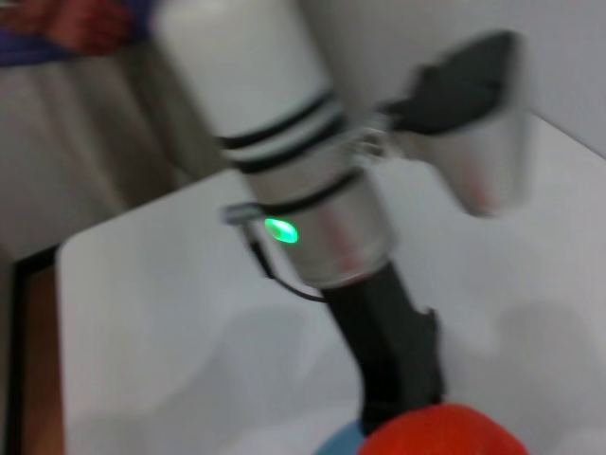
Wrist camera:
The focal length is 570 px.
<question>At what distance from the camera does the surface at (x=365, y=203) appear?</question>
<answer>29.8 cm</answer>
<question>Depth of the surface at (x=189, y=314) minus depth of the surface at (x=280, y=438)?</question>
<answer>12.7 cm</answer>
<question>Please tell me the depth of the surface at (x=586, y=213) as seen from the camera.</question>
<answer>54.8 cm</answer>
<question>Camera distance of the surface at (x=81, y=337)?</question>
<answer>58.9 cm</answer>
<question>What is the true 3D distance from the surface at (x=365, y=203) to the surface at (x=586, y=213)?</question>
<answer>34.2 cm</answer>
